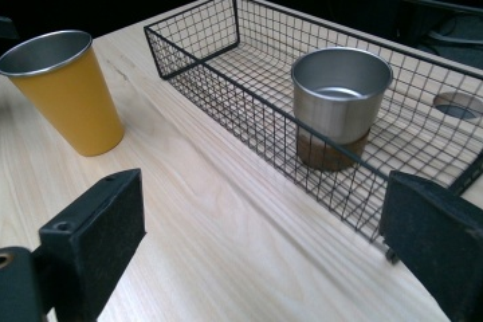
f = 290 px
Let's figure out how wide the cup at x=70, y=110 is.
=> ~0.075 m
Find the depth of the basket at x=228, y=44.
=> ~0.472 m
